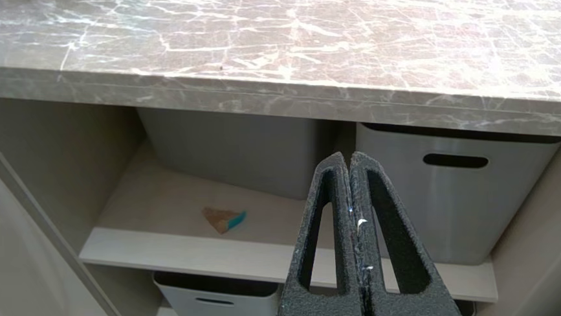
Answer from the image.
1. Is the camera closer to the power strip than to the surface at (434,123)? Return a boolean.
I can't see the power strip here.
2. Range to the surface at (477,124) in cm? Tell me briefly.
The surface at (477,124) sits 35.0cm from the camera.
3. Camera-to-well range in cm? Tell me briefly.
I can't tell, because I don't see any well.
